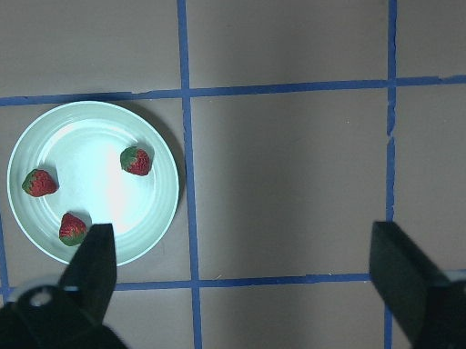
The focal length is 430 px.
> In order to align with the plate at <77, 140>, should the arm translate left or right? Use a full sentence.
To reach the plate, the hand has to go left.
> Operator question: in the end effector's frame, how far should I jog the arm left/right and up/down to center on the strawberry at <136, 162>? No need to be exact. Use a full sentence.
The gripper should go 0.10 m to the left and 0.06 m down.
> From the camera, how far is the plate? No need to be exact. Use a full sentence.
Relative to the camera, the plate sits at a depth of 0.50 m.
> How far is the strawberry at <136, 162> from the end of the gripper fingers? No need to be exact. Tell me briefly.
The strawberry at <136, 162> sits 0.33 m from the gripper's fingertips.
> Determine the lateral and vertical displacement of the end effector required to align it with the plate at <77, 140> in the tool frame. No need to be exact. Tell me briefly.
You'd move 0.18 m to the left and 0.05 m down.
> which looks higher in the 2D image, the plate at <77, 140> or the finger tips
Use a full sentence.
The plate at <77, 140> is higher in the 2D image.
